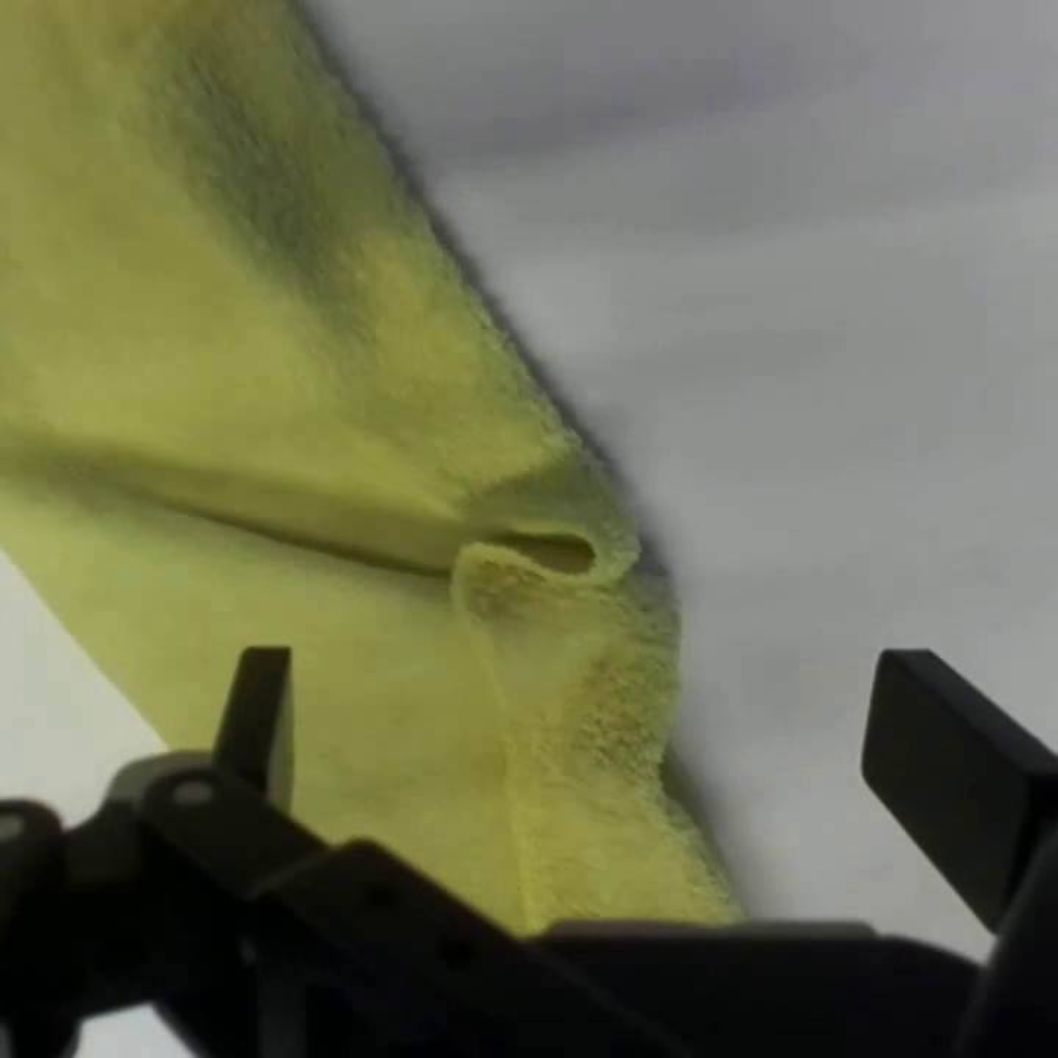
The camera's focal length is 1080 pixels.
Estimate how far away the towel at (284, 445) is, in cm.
27.0
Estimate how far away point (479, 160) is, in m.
0.241
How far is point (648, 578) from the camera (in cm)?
27.1
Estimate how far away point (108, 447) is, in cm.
26.3
